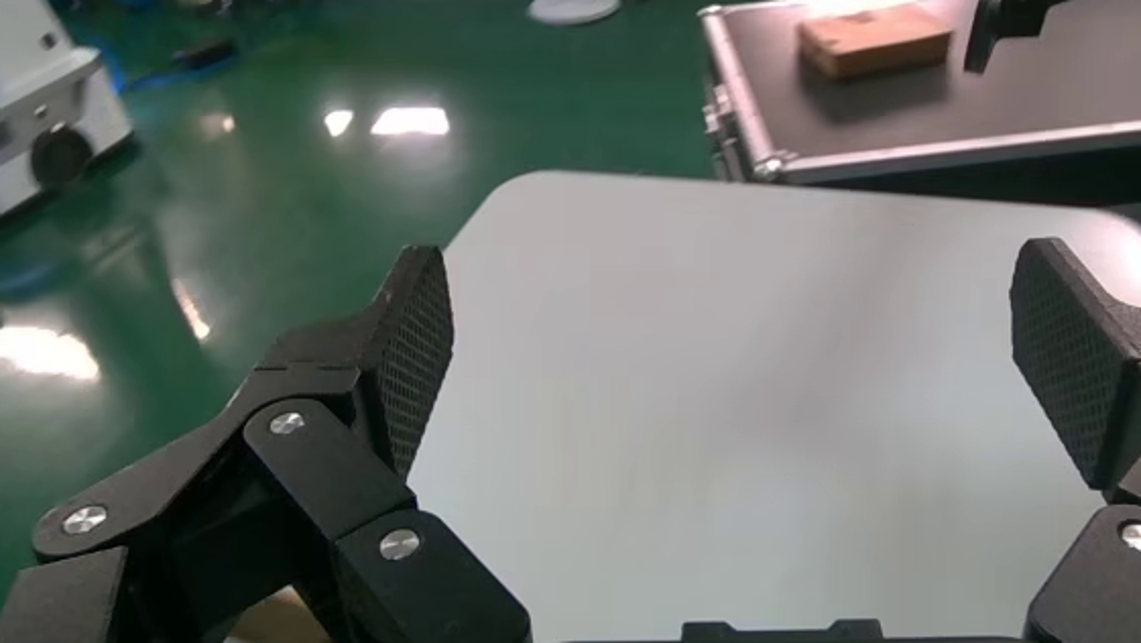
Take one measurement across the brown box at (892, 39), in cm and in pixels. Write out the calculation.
Physical size ~ 28.0 cm
Opposite edges: (802, 53), (952, 30)
Size in the image = sqrt((952 - 802)**2 + (53 - 30)**2) = 152 px
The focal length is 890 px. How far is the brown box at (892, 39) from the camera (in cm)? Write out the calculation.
Distance = focal length * physical size / size in the image = 890 * 28.0 / 152 = 163.9 cm
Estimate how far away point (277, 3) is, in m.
3.387
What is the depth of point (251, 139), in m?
2.493
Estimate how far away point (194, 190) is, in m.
2.270
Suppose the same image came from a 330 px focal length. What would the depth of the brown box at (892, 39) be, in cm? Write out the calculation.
Distance = focal length * physical size / size in the image = 330 * 28.0 / 152 = 60.8 cm
